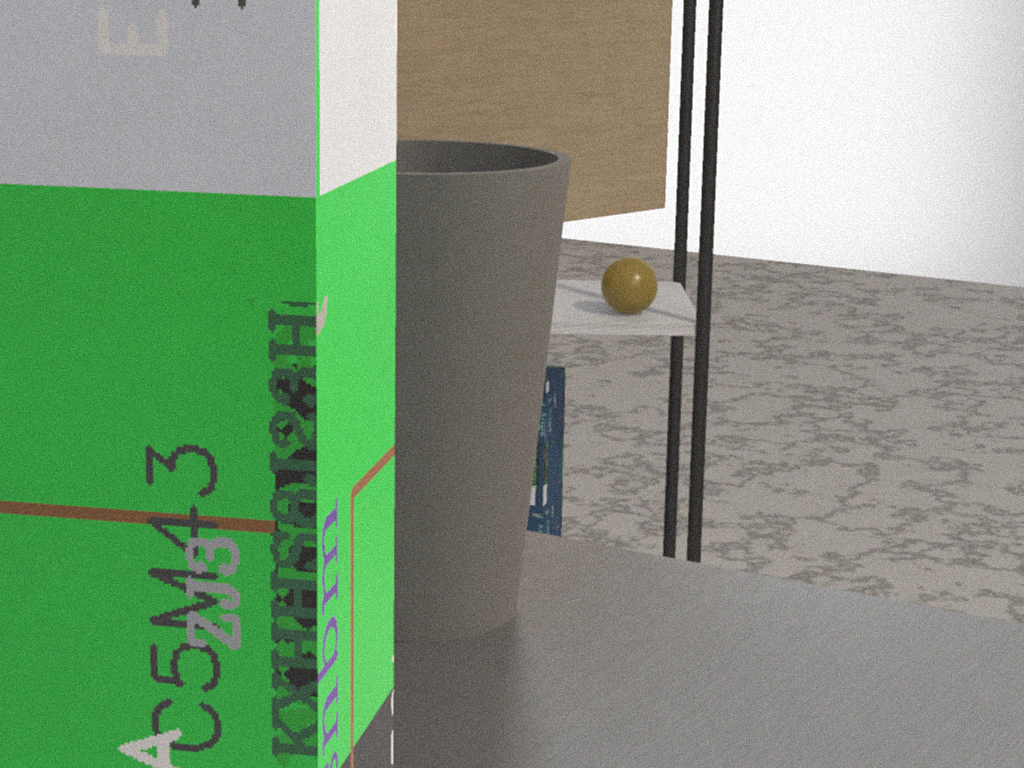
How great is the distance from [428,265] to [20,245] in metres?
0.225

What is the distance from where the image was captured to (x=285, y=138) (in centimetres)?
22.0

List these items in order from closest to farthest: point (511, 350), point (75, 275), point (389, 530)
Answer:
point (75, 275), point (389, 530), point (511, 350)

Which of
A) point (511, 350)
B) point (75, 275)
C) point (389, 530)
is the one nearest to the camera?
point (75, 275)

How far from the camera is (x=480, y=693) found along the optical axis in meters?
0.447

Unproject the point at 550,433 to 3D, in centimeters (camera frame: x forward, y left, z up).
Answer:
(157.9, -3.0, -3.9)

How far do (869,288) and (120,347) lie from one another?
15.448 ft

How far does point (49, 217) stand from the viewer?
0.227 m

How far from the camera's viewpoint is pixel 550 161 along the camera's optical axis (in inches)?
19.19

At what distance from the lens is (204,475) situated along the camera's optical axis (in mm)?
230

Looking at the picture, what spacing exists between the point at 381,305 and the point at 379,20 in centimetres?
3.5

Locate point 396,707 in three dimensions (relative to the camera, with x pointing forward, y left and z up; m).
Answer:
(0.439, 0.025, -0.070)

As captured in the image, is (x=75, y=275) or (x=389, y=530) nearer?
(x=75, y=275)

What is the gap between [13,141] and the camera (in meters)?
0.225

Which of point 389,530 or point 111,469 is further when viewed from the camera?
point 389,530

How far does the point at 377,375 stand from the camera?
253 mm

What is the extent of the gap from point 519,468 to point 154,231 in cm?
26.1

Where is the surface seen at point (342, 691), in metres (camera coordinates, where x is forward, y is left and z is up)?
(0.245, 0.021, -0.037)

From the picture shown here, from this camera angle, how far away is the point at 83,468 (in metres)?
0.233

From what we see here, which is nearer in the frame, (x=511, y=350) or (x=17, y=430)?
(x=17, y=430)

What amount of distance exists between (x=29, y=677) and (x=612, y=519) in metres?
2.717

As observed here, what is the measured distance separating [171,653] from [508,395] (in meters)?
0.238

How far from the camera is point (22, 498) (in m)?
0.235
